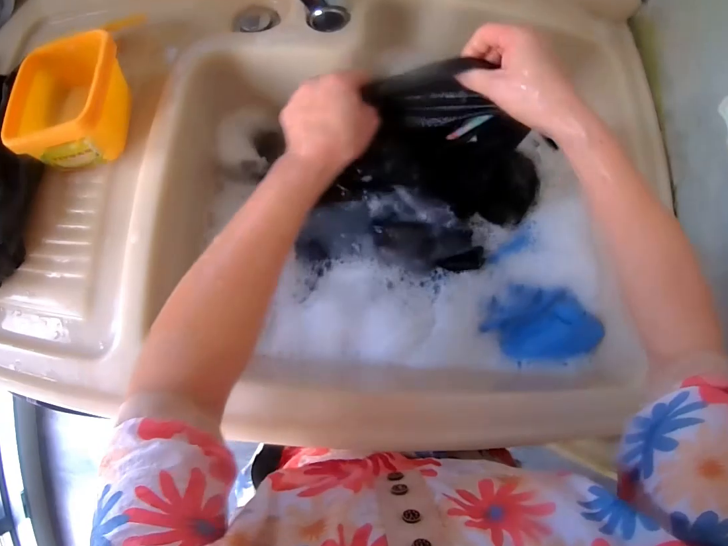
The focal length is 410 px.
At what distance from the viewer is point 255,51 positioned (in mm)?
401

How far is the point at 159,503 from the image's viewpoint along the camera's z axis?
16.7 centimetres

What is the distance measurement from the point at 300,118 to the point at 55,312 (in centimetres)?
33.4

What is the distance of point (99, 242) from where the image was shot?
0.365 metres

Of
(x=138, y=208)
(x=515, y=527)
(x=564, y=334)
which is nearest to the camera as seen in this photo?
(x=515, y=527)

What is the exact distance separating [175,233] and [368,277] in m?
0.230

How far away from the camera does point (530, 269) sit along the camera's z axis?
1.608ft

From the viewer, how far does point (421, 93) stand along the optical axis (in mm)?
319

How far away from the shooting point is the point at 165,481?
17.9 cm

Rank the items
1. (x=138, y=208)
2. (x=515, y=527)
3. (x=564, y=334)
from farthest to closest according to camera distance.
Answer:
(x=564, y=334) → (x=138, y=208) → (x=515, y=527)

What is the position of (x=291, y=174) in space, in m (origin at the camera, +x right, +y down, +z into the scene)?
(-0.053, -0.072, 0.290)

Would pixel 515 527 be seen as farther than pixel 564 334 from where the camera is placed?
No

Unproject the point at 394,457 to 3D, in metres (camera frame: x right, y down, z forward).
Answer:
(0.025, 0.154, 0.316)

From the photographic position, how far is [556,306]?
0.468 meters

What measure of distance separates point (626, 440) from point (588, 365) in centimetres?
23.8

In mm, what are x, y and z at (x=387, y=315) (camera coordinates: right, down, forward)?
(28, 49, 472)

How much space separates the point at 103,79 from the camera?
0.284 meters

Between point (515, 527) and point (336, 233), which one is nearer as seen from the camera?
point (515, 527)

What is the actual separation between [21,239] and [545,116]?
1.700 ft

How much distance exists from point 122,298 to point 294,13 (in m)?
0.367

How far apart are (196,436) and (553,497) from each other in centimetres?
22.8

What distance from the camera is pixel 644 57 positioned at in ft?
1.380
